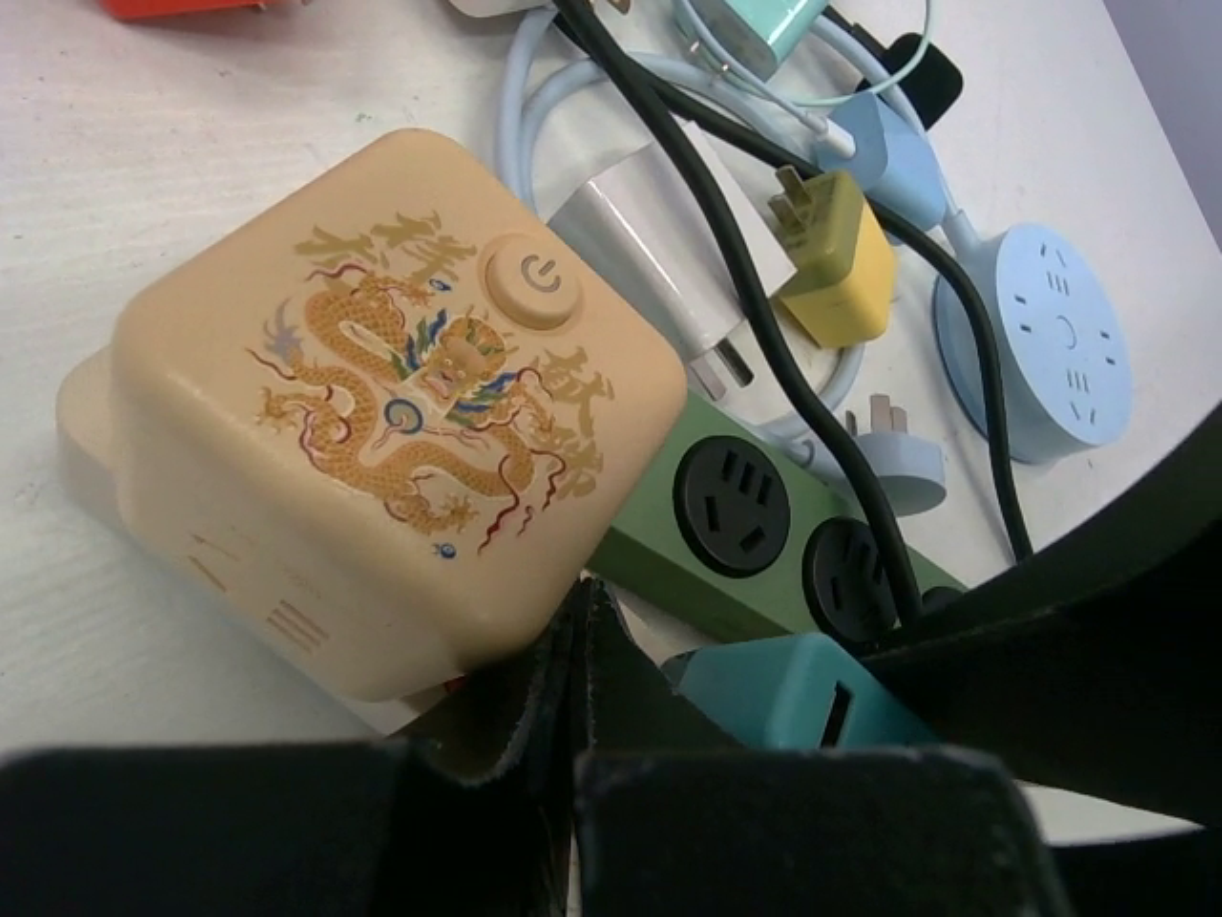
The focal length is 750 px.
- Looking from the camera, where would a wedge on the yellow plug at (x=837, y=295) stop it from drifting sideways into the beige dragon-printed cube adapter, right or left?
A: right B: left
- B
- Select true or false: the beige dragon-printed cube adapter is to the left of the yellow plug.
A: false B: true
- B
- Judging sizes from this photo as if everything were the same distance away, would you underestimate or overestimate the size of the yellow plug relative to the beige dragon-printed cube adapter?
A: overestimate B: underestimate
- B
